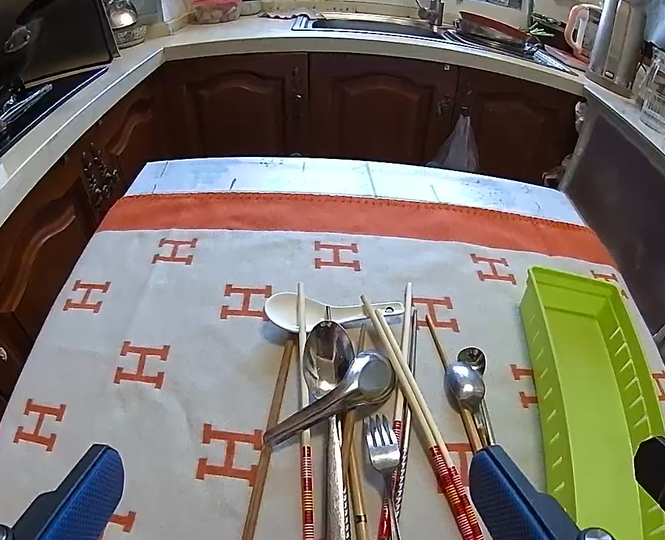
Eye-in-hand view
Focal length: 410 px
<question>in the picture how much farther away pixel 148,498 is than pixel 42,538
Report lengths in inches.</question>
<answer>7.2 inches</answer>
<question>in the picture how much farther away pixel 225,82 is than pixel 379,468
Report lengths in inches.</question>
<answer>26.5 inches</answer>
<question>in the picture how much farther away pixel 411,12 is than pixel 88,60
Report lengths in inches.</question>
<answer>18.4 inches</answer>
<question>Estimate depth: pixel 643,381. Report lengths in inches.</question>
<answer>11.5 inches</answer>
